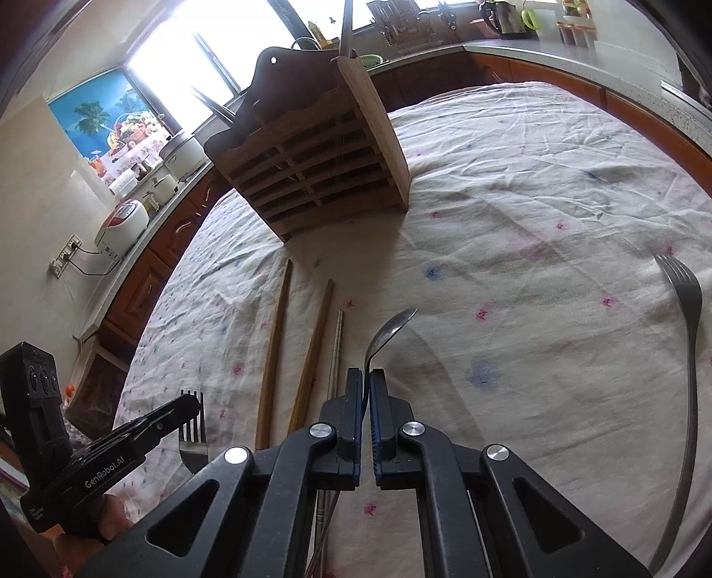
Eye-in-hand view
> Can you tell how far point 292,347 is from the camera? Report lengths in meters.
about 0.183 m
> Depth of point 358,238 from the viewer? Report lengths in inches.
about 8.7 in
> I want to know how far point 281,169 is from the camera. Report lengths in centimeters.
about 20.4 cm
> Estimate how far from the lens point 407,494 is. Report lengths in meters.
about 0.102 m
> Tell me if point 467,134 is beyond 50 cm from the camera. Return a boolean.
false
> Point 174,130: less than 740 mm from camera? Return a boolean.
false
